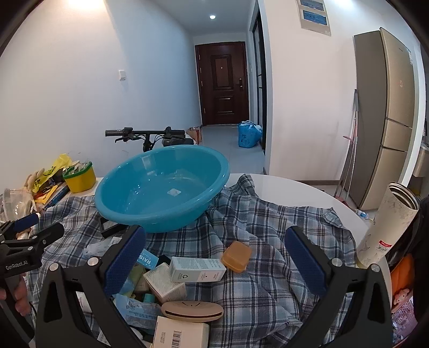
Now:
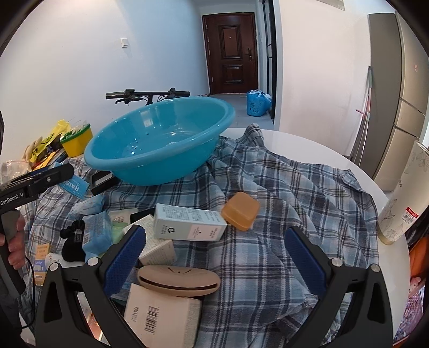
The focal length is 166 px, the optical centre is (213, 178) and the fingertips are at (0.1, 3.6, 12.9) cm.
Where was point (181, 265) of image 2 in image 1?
[191, 299]
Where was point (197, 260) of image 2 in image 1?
[203, 295]
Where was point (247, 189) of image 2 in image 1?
[241, 237]
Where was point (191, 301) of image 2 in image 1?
[204, 325]
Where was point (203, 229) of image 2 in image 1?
[208, 273]
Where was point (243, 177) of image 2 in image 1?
[237, 227]
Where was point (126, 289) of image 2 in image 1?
[153, 320]
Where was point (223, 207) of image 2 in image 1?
[222, 255]
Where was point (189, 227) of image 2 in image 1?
[199, 273]
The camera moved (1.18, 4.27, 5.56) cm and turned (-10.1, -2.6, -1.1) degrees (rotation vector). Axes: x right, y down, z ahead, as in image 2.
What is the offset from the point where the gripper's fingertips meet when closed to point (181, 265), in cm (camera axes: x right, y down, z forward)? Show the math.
Same point in image 1: (191, 299)
Lens distortion: too large to triangulate
Estimated depth ≈ 18.4 cm
Right of the camera ≈ -4.0 cm
Down from the camera ≈ 10.8 cm
From the fingertips = (right, down, depth) - fingertips = (-4.0, 10.8, 18.4) - (0.1, 3.6, 12.9) = (-4.1, 7.2, 5.5) cm
Would the fingertips close on that exact spot? no
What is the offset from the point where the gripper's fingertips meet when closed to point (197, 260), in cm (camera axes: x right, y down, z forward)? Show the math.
Same point in image 1: (203, 295)
Lens distortion: significant, but it mostly cancels in the depth
Without the rotation = (203, 295) rotated by (10.1, 2.6, 1.1) degrees = (209, 255)
Parallax in x = 209 - 197 = 12 px
Pixels from centre = 209 - 213 = -4 px
Depth = (focal length * move right - pixels from centre * move ahead) / parallax = (166 * 1.18 - (-4) * 5.56) / 12 = (195.88 - (-22.24)) / 12 = 218.12 / 12 = 18.2 cm
Right of the camera ≈ -2.0 cm
Down from the camera ≈ 9.9 cm
From the fingertips = (right, down, depth) - fingertips = (-2.0, 9.9, 18.2) - (0.1, 3.6, 12.9) = (-2.1, 6.3, 5.3) cm
Would the fingertips close on that exact spot? no
